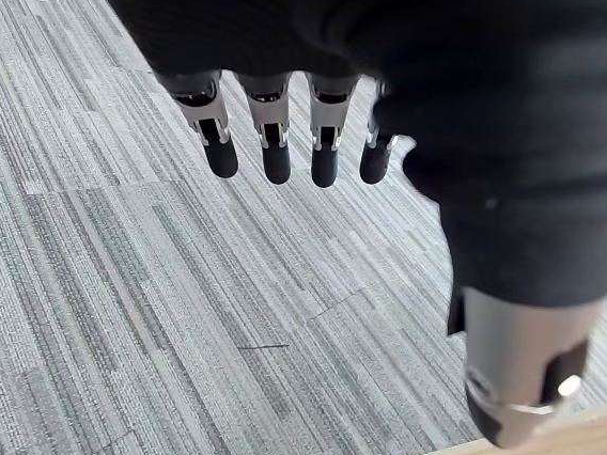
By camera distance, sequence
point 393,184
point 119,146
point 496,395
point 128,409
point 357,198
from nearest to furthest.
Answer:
1. point 496,395
2. point 128,409
3. point 119,146
4. point 357,198
5. point 393,184

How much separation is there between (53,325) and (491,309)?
0.617 metres

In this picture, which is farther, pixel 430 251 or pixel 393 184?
pixel 393 184

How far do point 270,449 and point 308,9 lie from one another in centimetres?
63.0

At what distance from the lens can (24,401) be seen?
42.8cm

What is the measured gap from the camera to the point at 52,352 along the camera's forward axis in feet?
1.565

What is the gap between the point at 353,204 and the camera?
46.05 inches

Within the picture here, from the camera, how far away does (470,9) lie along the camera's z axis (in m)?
0.038

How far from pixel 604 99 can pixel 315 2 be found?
4.2cm

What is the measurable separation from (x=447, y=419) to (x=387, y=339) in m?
0.225

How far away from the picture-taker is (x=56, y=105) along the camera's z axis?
2.533 ft

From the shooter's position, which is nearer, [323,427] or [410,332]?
[323,427]

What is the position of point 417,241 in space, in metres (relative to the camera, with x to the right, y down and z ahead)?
(0.443, 0.056, 1.238)

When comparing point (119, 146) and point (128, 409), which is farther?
point (119, 146)

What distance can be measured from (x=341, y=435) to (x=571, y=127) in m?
0.703

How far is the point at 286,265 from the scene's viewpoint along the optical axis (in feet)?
2.672

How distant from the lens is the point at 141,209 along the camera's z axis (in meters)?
0.706

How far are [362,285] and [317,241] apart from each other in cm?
17.9

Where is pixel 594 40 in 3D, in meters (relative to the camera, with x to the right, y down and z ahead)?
(0.033, -0.021, 0.036)

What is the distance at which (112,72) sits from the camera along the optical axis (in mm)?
951

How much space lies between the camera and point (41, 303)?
20.05 inches

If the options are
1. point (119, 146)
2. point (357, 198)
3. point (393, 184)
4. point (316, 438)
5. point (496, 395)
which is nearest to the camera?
point (496, 395)

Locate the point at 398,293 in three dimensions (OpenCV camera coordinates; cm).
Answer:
(28.9, 20.0, 96.7)
